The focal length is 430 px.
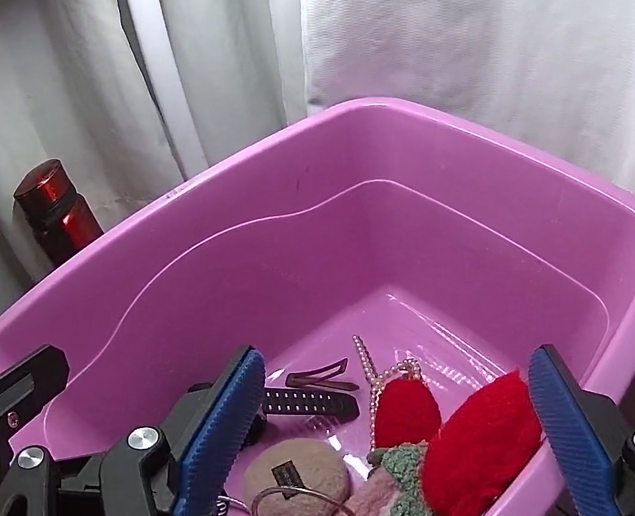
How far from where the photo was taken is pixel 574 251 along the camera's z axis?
0.216m

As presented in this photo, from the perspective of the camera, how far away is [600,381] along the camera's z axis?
0.120m

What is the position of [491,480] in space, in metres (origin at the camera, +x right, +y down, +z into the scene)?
(0.059, 0.082, 0.130)

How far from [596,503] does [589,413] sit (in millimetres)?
22

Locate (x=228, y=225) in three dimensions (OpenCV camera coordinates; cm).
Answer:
(-6.1, -2.2, 28.7)

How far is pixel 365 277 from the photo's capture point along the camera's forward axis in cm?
38.6

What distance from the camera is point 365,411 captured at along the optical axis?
0.325 m

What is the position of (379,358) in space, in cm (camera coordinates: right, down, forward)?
(5.1, 8.6, 35.6)

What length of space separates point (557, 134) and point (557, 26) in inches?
2.99

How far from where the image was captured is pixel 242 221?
11.49 inches

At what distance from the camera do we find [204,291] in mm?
296

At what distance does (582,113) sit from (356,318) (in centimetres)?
25.9

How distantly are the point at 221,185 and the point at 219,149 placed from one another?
0.229 metres

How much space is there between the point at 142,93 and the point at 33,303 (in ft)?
0.878

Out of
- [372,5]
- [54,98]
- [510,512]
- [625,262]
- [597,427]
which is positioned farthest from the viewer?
[54,98]

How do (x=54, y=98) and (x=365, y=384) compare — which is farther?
(x=54, y=98)

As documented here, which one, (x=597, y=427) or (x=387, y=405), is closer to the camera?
(x=597, y=427)

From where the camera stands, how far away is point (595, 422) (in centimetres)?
7.1

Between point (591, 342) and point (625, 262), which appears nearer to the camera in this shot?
point (625, 262)

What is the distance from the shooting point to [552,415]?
89mm

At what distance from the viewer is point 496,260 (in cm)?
27.6

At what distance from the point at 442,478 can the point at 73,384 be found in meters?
0.243

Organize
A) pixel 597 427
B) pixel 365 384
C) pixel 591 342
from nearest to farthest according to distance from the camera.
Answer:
pixel 597 427 → pixel 591 342 → pixel 365 384
